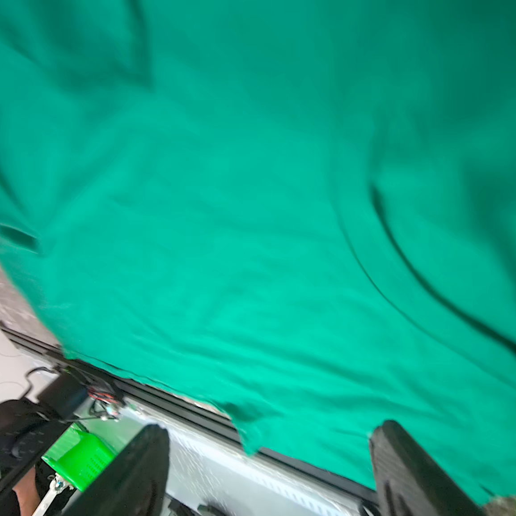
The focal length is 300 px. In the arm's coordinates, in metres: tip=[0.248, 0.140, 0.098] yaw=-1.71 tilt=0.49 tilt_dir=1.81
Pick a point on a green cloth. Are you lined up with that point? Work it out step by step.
Green cloth: pixel (246, 185)
Spot straight below the gripper: (347, 274)
Offset right in the image ≈ -0.059 m
Offset up in the image ≈ 0.036 m
Image right, in the arm's axes = (cos(yaw), sin(yaw)) = (cos(-1.71), sin(-1.71)) = (-0.139, -0.990)
Image up, in the arm's axes = (-sin(yaw), cos(yaw)) = (0.990, -0.139)
Move = offset right * image right + offset up * image up = -0.059 * (-0.139, -0.990) + 0.036 * (0.990, -0.139) = (0.044, 0.053) m
Goal = tip + move = (0.248, 0.140) + (0.044, 0.053) = (0.292, 0.193) m
Length of the move = sqrt(0.044^2 + 0.053^2) = 0.069 m
Lined up (within 0.02 m)? 0.069 >= 0.02, so no
